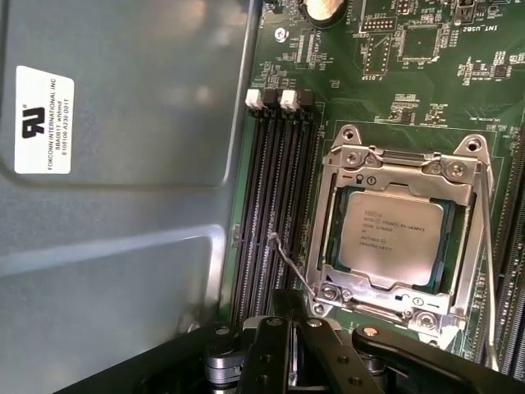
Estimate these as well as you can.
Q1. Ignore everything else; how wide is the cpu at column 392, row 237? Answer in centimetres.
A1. 4.3 centimetres

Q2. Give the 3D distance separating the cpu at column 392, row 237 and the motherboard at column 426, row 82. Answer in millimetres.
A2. 74 millimetres

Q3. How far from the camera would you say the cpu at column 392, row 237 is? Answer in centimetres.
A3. 15.1 centimetres

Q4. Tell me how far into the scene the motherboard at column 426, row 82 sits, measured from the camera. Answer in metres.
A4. 0.150 metres

